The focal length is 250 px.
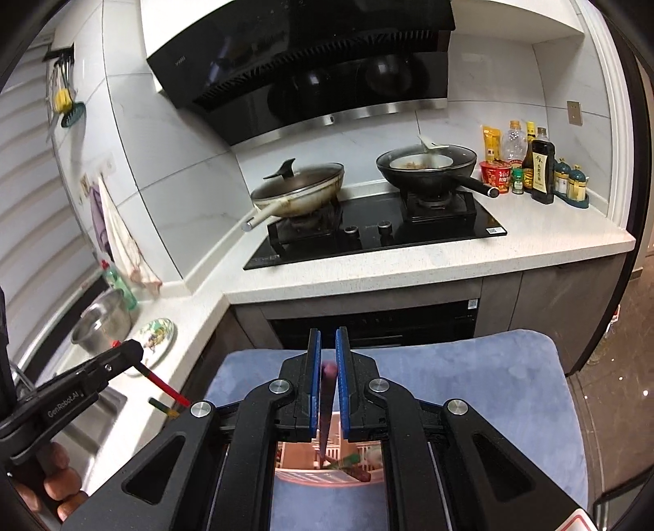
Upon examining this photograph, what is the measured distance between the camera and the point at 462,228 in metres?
0.609

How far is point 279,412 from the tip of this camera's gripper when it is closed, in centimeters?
6.1

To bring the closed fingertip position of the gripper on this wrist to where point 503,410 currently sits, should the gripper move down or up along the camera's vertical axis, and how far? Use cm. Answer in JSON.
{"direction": "down", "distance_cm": 17.0}

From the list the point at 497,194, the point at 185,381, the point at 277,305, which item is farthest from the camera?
the point at 277,305

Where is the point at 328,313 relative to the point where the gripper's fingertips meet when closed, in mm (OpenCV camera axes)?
(-2, 64, 528)

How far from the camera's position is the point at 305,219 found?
83.1cm

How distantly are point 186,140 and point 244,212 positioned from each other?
16.98 inches

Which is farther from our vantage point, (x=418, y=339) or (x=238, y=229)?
(x=238, y=229)

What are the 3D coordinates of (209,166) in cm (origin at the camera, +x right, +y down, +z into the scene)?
(-45.5, -41.6, 83.0)

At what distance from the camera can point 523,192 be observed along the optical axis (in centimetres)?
71.6

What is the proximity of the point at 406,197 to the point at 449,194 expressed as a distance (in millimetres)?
144

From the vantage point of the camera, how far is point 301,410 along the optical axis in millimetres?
71

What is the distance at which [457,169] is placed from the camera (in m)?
0.557

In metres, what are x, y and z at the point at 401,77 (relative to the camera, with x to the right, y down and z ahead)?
(0.244, -0.661, 0.631)

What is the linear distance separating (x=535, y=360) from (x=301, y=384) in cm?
45.1

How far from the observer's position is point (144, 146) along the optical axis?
518 millimetres

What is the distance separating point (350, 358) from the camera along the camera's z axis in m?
0.098

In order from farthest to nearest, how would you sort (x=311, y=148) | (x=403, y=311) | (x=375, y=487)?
1. (x=311, y=148)
2. (x=403, y=311)
3. (x=375, y=487)

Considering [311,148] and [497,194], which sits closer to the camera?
[497,194]

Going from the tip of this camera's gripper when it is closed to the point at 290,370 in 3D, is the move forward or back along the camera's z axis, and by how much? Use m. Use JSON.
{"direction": "back", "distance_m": 0.037}

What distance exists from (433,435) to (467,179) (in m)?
0.564

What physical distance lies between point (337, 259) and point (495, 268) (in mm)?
393

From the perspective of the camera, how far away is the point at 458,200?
70.7 cm

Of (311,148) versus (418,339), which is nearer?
(418,339)

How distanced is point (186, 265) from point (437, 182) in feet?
2.537

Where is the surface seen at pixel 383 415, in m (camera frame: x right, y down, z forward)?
(0.017, 0.044, 0.069)

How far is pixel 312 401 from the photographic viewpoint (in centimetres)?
7.5
